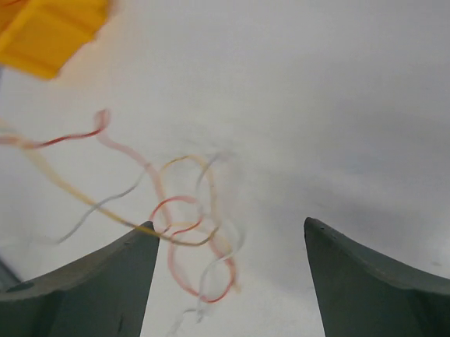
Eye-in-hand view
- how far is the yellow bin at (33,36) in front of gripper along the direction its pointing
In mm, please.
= 291
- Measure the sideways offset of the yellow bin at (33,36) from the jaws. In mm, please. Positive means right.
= -240
